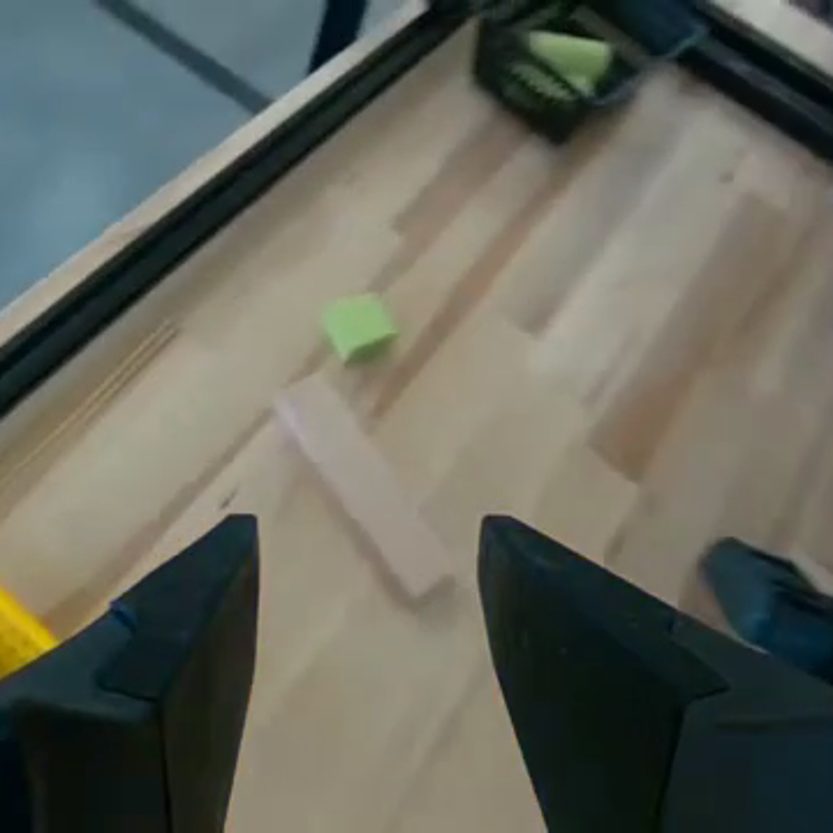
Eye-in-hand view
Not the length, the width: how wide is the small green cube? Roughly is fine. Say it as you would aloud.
thirty-six millimetres
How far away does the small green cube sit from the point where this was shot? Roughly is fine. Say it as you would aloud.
four hundred fourteen millimetres
